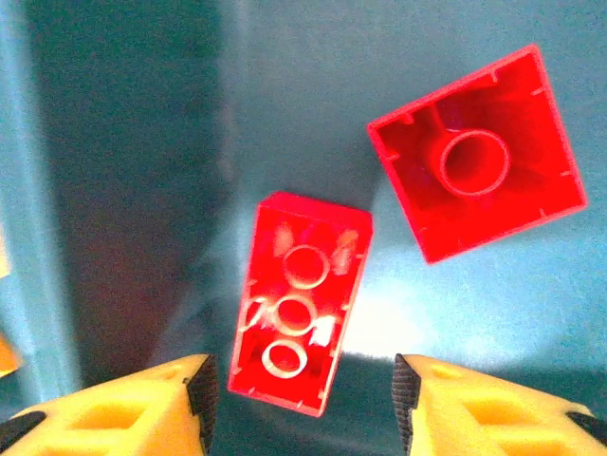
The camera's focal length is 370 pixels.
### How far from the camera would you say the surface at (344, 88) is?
The distance from the camera to the surface at (344, 88) is 0.110 metres.

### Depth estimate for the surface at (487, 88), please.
Along the camera's viewing axis, the surface at (487, 88) is 0.083 metres out.

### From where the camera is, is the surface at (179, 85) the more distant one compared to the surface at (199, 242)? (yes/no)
no

